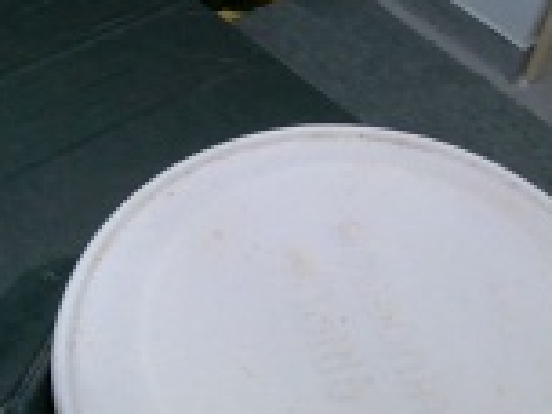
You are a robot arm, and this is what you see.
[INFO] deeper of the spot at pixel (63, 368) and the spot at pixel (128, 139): spot at pixel (128, 139)
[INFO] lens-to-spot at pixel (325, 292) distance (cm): 8.6
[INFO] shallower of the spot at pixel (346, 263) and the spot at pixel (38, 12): spot at pixel (346, 263)
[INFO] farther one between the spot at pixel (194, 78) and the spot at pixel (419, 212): spot at pixel (194, 78)
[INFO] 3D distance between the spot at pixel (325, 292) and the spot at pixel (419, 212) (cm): 1.7
